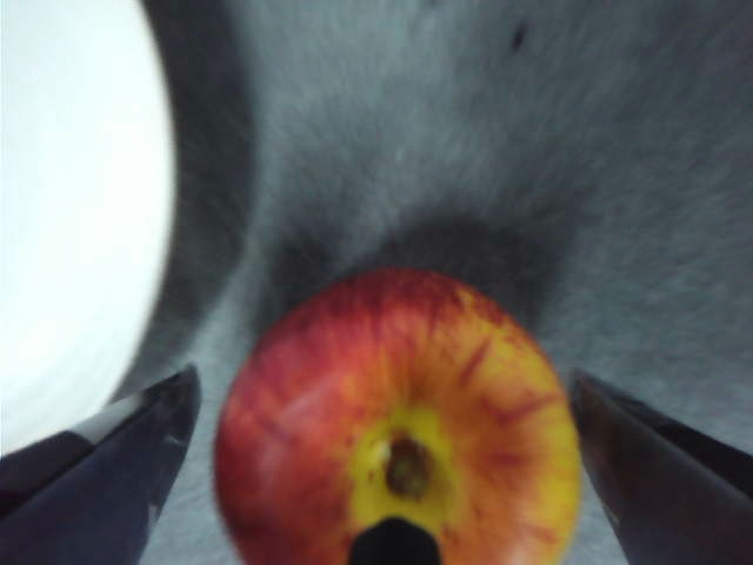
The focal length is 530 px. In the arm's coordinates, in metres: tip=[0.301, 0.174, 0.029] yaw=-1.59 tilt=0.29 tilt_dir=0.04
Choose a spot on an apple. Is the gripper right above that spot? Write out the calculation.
Apple: at (400, 425)
Going straight down, the gripper lands at: (385, 383)
Error right in the image ≈ 0.004 m
Error up in the image ≈ 0.005 m, ignoring height (the point only appears below the landing spot because of the viewpoint)
Image right, in the arm's axes = (cos(yaw), sin(yaw)) = (cos(-1.59), sin(-1.59)) = (-0.019, -1.000)
Image up, in the arm's axes = (-sin(yaw), cos(yaw)) = (1.000, -0.019)
Move = error right × image right + error up × image up = 0.004 × (-0.019, -1.000) + 0.005 × (1.000, -0.019) = (0.005, -0.004) m
New position = tip + move = (0.301, 0.174) + (0.005, -0.004) = (0.306, 0.170) m
Length of the move = √(0.005² + (-0.004)²) = 0.006 m
Lined up (within 0.02 m)? 0.006 < 0.02, so yes
